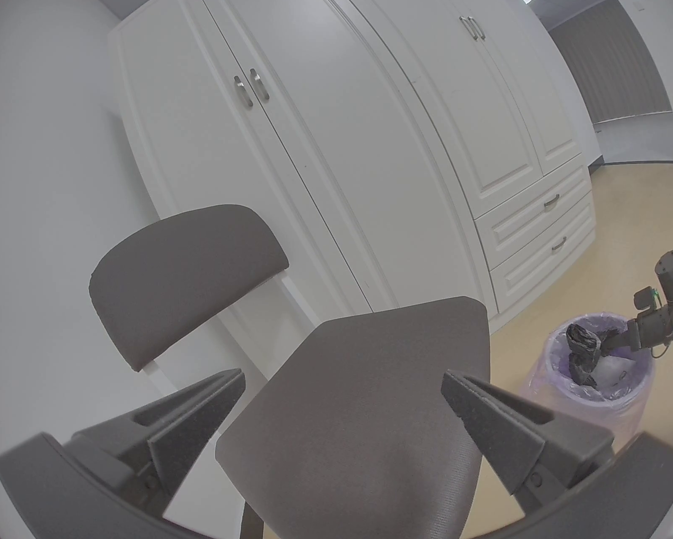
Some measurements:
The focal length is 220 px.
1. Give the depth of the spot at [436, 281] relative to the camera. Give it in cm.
roughly 61.5 cm
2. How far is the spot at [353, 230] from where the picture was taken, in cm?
roughly 56.0 cm
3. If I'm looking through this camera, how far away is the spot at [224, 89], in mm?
roughly 441 mm
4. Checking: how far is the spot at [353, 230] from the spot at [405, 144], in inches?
roughly 10.8 in
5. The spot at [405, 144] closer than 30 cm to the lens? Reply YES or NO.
NO
